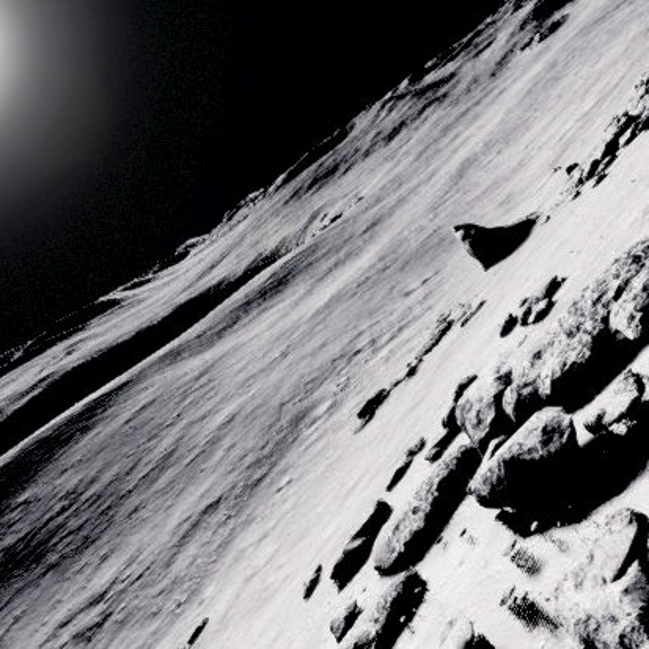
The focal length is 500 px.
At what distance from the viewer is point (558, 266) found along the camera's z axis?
32.4ft

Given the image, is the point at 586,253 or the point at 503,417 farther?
the point at 586,253

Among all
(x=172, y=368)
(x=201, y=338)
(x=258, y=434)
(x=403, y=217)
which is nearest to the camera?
(x=258, y=434)

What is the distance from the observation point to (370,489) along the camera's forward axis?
10983 mm

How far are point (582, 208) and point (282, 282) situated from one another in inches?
2283

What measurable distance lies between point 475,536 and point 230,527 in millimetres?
17513

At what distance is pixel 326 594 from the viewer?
845 centimetres

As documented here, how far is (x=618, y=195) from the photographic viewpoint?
31.2 feet

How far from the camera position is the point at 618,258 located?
16.2 feet

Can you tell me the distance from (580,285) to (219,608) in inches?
521

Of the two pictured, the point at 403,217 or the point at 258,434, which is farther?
the point at 403,217

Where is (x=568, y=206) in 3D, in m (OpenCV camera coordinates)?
(7.32, -3.55, 14.21)

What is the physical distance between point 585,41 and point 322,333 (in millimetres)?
48112

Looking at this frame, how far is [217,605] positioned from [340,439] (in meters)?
5.94

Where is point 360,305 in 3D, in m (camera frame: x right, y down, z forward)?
(2.33, -1.27, 31.08)

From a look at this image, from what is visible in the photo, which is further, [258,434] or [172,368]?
[172,368]

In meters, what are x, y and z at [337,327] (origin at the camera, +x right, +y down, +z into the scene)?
(0.87, 0.08, 30.73)

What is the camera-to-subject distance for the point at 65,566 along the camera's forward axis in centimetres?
3159

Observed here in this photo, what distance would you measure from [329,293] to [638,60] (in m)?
27.0

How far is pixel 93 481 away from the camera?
40.4m

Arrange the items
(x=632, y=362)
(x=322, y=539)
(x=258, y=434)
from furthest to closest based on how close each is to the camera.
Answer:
(x=258, y=434)
(x=322, y=539)
(x=632, y=362)

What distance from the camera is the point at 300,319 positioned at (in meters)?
40.1

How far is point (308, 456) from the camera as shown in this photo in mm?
19483
